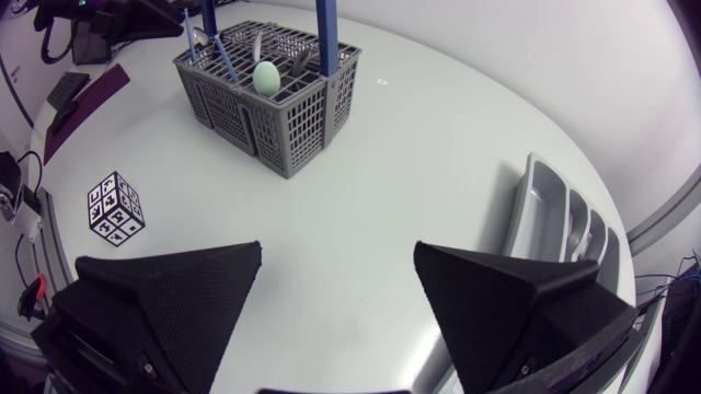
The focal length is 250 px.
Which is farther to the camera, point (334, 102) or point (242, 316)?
point (334, 102)

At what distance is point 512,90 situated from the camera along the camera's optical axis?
518 millimetres

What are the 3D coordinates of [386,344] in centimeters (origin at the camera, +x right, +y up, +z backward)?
(4.5, -15.9, -20.8)

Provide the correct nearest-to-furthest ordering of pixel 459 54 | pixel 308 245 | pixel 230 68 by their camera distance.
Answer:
pixel 230 68, pixel 308 245, pixel 459 54

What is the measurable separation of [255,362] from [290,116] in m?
0.243

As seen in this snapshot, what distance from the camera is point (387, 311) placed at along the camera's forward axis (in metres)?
0.227

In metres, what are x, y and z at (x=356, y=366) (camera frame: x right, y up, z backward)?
(0.016, -0.176, -0.195)

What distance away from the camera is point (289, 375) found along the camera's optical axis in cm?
18.4

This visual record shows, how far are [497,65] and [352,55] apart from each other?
1.599 feet

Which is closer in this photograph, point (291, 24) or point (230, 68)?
point (230, 68)

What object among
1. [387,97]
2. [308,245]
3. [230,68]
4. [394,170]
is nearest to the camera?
[230,68]

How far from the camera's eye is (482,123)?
15.95 inches

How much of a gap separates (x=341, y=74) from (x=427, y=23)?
1.550ft

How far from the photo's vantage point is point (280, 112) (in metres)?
0.207

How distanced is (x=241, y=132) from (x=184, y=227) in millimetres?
135

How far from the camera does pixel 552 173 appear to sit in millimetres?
282

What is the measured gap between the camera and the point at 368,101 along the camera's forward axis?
400 mm

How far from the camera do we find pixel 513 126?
41.5cm

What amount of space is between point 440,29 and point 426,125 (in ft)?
1.182

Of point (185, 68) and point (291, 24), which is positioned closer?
point (185, 68)

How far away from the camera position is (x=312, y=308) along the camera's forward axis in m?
0.225

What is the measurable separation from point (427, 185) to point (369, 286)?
0.502 feet

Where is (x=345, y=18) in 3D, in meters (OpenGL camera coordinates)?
(0.016, 0.510, -0.640)
